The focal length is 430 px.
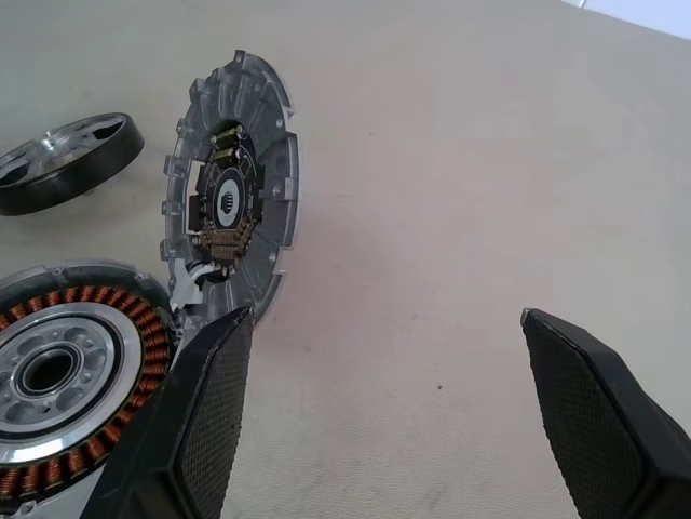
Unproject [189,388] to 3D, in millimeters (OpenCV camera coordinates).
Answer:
(-23, 19, 65)

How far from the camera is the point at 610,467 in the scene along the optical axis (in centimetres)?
6.4

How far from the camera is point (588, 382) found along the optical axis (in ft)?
0.23

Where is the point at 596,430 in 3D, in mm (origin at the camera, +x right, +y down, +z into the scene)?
(41, 26, 67)

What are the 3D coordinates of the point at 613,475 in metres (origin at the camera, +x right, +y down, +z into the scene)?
(0.041, 0.031, 0.063)

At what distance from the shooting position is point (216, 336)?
0.08m

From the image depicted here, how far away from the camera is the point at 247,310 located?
7.9 cm

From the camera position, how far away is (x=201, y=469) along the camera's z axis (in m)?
0.06

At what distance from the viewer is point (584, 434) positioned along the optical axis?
0.232 feet

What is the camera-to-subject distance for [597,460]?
6.7 centimetres

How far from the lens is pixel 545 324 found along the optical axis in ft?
0.28

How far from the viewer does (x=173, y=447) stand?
5.7cm
